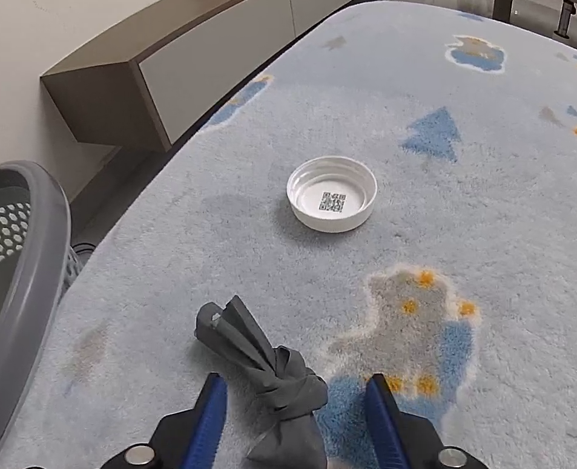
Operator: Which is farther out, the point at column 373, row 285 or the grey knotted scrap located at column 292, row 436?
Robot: I think the point at column 373, row 285.
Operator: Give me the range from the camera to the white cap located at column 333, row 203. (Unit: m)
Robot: About 0.172 metres.
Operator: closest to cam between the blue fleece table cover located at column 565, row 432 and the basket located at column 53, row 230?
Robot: The nearer one is the blue fleece table cover.
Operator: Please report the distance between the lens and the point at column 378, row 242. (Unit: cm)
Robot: Its depth is about 15.7 centimetres.
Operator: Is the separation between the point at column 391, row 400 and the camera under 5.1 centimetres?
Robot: nope
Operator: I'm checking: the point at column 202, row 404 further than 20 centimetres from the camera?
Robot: nope
